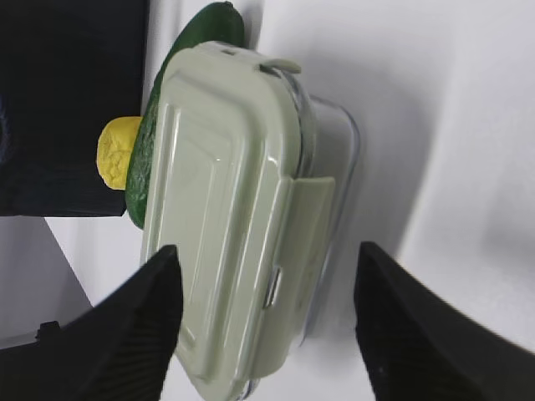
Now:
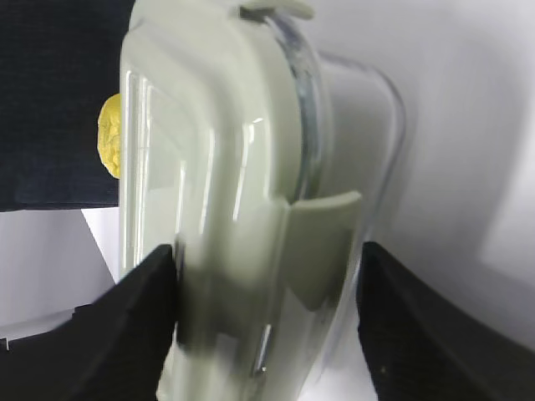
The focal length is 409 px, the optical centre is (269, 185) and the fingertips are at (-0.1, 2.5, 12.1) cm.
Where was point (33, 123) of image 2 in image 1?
[42, 139]
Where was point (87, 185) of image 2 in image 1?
[81, 194]
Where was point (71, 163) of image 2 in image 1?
[70, 175]
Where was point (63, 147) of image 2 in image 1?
[65, 161]
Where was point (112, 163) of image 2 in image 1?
[109, 174]
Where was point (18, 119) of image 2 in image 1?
[30, 135]
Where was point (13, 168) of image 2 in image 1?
[17, 178]
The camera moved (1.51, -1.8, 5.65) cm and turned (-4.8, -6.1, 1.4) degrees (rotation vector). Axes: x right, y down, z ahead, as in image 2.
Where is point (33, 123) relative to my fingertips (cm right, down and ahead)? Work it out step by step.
Same point in image 1: (42, 139)
Lens distortion: small
With the camera's turn undone = (42, 139) rotated by (4.8, 6.1, -1.4) degrees = (92, 112)
Shift in x = 92 − 33 = 59 px
Pixels from centre = 92 − 269 = -177 px
Depth = (focal length × move right − pixels from centre × move ahead) / shift = (409 × 1.51 − (-177) × 5.65) / 59 = (617.59 − (-1000.05)) / 59 = 1617.64 / 59 = 27.4 cm
Right of the camera ≈ -15.6 cm
Down from the camera ≈ -4.2 cm
From the fingertips = (right, down, depth) − fingertips = (-15.6, -4.2, 27.4) − (-0.1, 2.5, 12.1) = (-15.5, -6.7, 15.3) cm
Between the fingers? no
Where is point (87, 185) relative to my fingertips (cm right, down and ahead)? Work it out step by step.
Same point in image 1: (81, 194)
Lens distortion: small
With the camera's turn undone = (81, 194) rotated by (4.8, 6.1, -1.4) degrees = (131, 164)
Shift in x = 131 − 87 = 44 px
Pixels from centre = 131 − 269 = -138 px
Depth = (focal length × move right − pixels from centre × move ahead) / shift = (409 × 1.51 − (-138) × 5.65) / 44 = (617.59 − (-779.7)) / 44 = 1397.29 / 44 = 31.8 cm
Right of the camera ≈ -14.0 cm
Down from the camera ≈ 0.0 cm
From the fingertips = (right, down, depth) − fingertips = (-14.0, 0.0, 31.8) − (-0.1, 2.5, 12.1) = (-13.9, -2.5, 19.7) cm
Between the fingers? no
